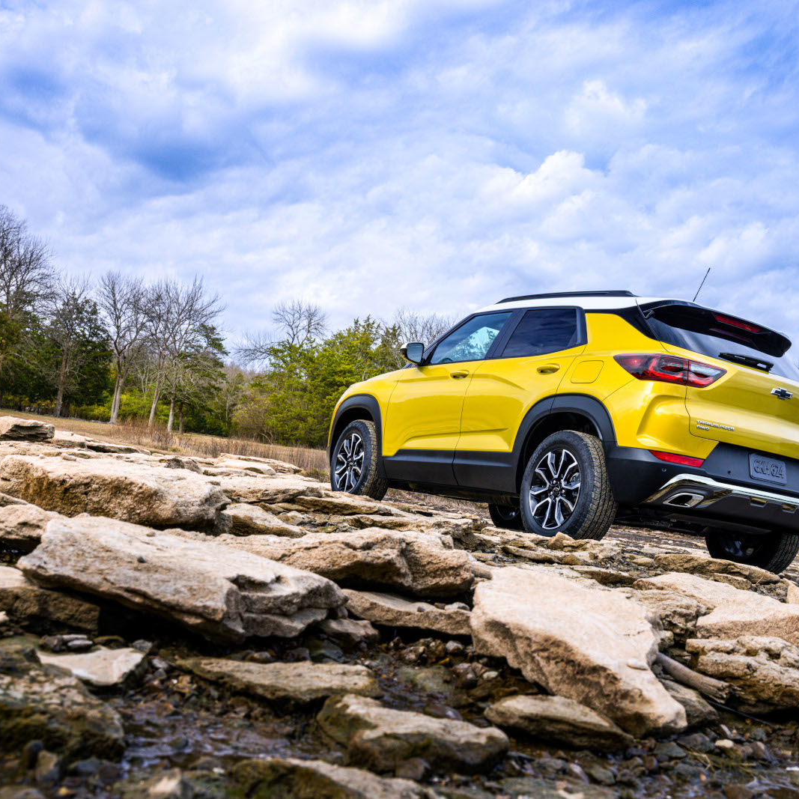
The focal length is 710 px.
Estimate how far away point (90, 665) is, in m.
1.985
